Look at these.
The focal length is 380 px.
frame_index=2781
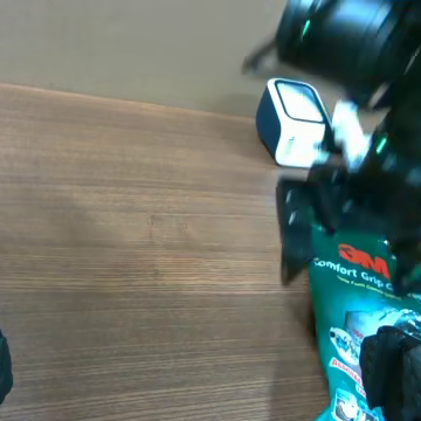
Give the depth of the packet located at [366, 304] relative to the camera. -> 29.4 cm
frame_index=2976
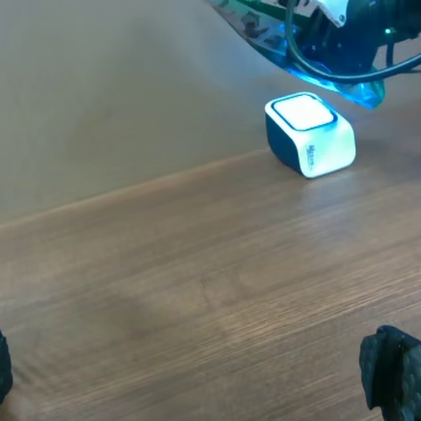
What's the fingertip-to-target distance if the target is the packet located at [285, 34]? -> 37.2 cm
